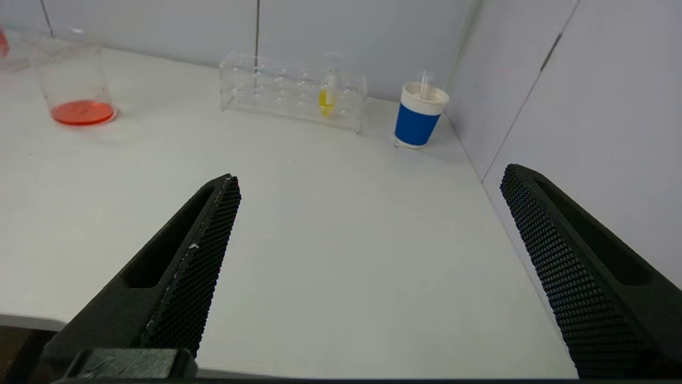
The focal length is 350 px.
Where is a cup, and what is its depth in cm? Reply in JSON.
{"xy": [420, 111], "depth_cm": 54.3}
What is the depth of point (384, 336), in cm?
31.0
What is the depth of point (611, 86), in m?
0.330
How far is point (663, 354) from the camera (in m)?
0.062
